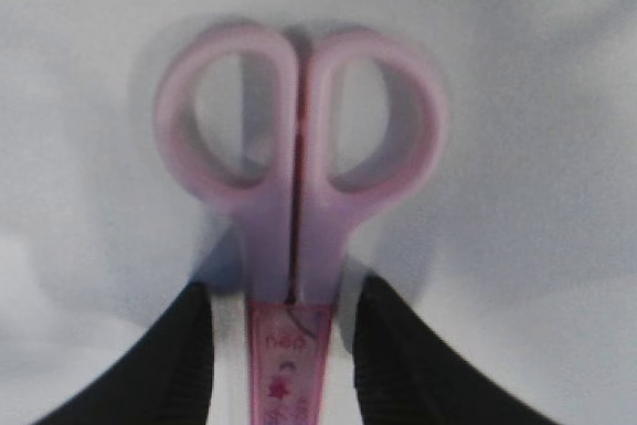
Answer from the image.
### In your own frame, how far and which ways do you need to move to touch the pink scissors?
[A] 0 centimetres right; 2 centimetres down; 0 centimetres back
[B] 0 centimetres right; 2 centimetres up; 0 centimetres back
B

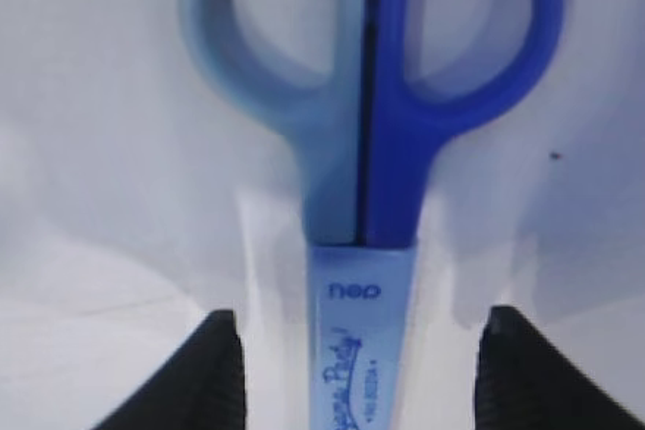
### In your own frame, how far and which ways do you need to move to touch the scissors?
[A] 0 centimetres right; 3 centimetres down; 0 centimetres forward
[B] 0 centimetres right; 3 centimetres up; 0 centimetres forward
B

